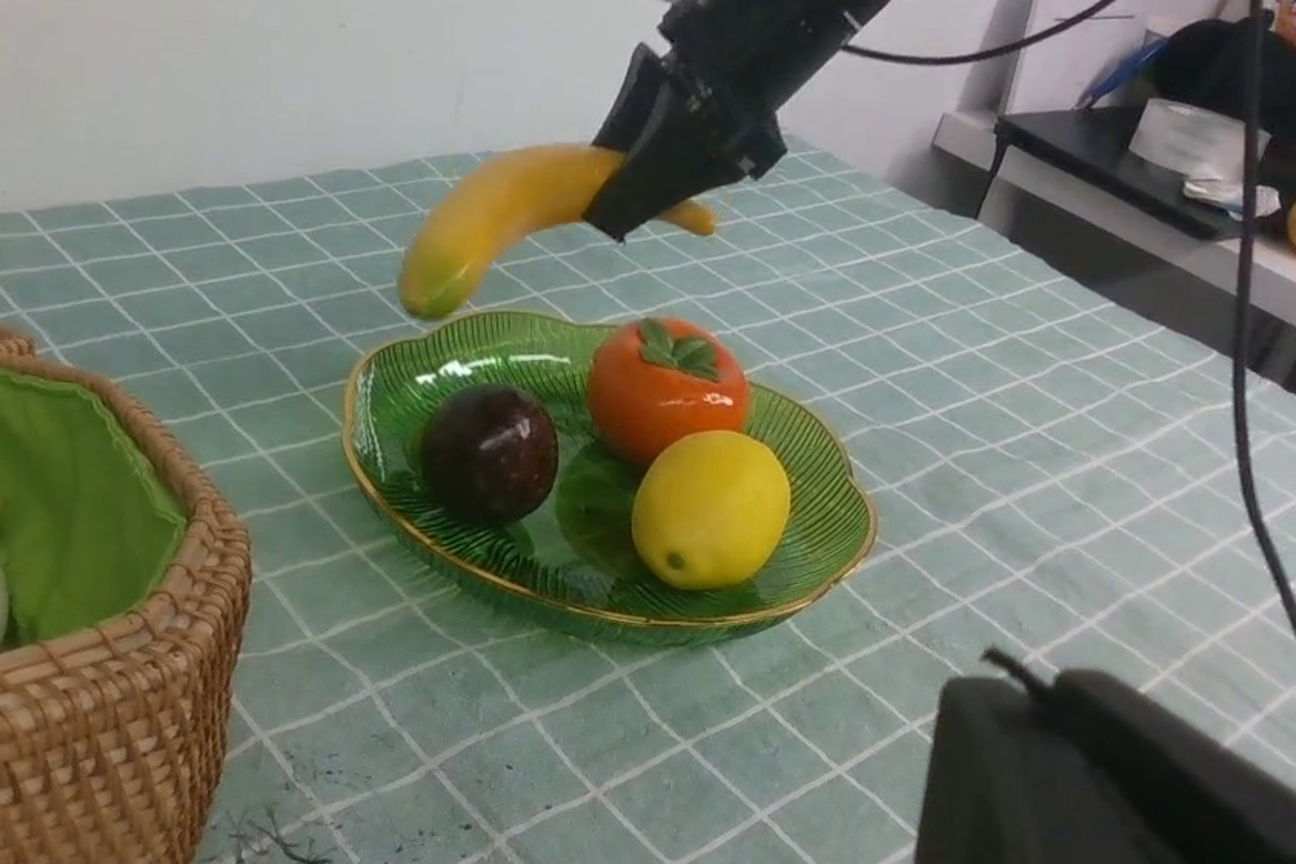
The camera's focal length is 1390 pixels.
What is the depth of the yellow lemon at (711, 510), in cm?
60.2
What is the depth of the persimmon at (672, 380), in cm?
69.1
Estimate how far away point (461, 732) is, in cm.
51.7
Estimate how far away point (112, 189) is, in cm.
84.9
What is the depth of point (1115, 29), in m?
1.447
